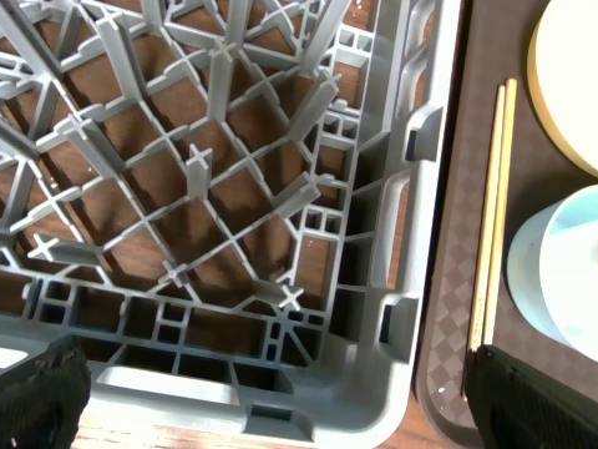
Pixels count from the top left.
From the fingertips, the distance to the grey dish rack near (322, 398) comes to 12.1 cm.
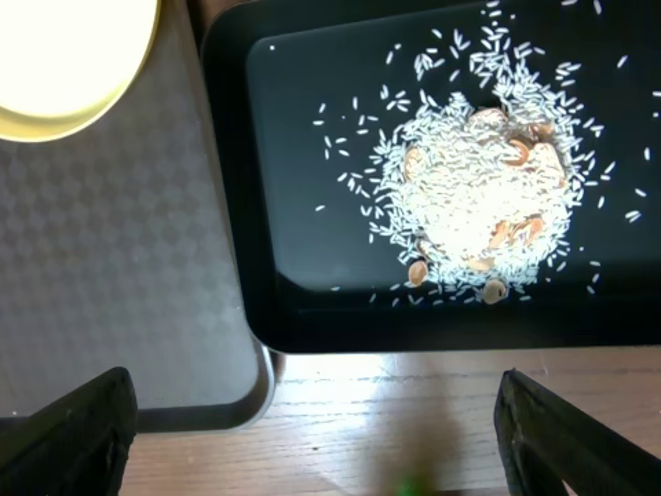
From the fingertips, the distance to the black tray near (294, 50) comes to 21.1 cm.
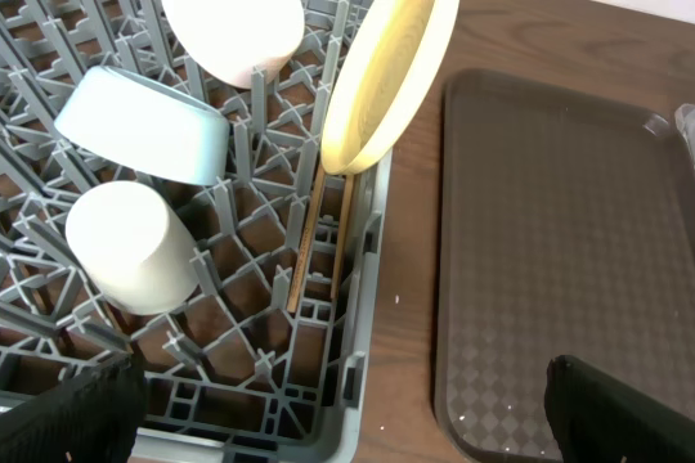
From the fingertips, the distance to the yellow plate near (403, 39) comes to 31.1 cm.
